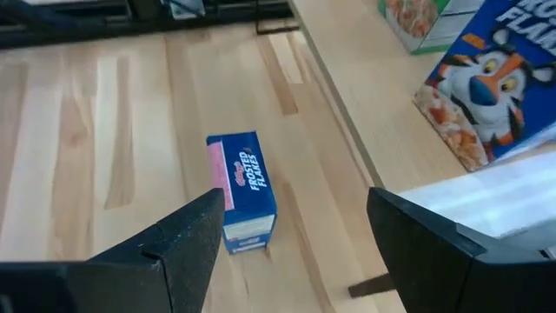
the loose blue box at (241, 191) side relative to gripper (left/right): Left
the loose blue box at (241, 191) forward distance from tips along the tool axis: 8.2 centimetres
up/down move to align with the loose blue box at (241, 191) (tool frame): 3.9 centimetres down
